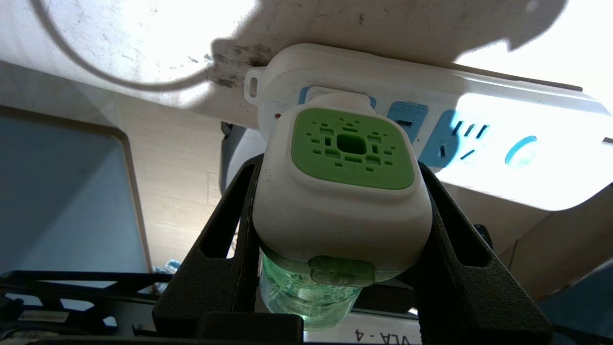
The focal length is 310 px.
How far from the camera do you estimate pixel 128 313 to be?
0.316 metres

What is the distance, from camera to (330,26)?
146mm

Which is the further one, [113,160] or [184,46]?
[113,160]

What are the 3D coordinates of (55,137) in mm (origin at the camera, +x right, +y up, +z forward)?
(-870, 134, 1063)

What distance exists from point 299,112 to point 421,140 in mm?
81

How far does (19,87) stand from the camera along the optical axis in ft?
3.307

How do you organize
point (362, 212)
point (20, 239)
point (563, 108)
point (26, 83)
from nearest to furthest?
point (362, 212), point (563, 108), point (20, 239), point (26, 83)

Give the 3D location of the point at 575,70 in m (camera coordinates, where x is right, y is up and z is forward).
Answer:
(0.138, 0.054, 0.158)

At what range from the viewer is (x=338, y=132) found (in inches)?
3.73

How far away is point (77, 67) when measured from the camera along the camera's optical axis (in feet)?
0.549

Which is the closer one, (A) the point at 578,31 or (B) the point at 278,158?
(B) the point at 278,158

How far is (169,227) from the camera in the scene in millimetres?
1533

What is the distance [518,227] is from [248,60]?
1455 millimetres

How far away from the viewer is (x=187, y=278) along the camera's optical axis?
0.075m

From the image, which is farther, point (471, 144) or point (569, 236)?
point (569, 236)

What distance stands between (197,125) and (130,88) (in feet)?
3.187

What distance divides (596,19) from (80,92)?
124.7cm

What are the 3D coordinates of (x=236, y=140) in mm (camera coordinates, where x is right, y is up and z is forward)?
(-170, 86, 750)

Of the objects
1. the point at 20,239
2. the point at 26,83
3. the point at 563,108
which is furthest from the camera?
the point at 26,83

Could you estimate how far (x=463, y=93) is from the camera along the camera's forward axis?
13.9 cm

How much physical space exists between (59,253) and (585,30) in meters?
1.202

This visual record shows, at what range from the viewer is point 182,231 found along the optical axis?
1.552m

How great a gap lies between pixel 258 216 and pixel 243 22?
0.105 meters
